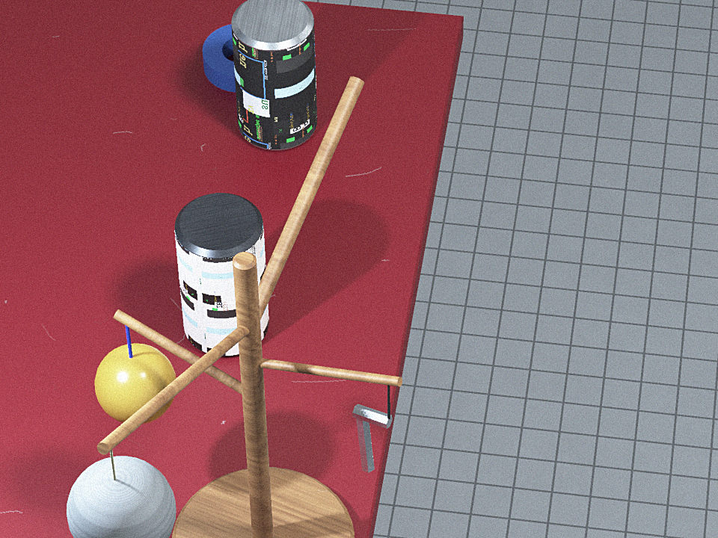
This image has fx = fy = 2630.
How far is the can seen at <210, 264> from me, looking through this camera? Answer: Approx. 6.4 feet.
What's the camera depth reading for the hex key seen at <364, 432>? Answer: Approx. 5.7 feet.
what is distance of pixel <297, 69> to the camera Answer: Approx. 6.9 feet.
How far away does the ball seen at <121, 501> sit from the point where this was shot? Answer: Approx. 5.2 feet.
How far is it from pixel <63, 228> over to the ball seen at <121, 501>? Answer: Approx. 1.9 feet.
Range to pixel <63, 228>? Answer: Approx. 7.0 feet.
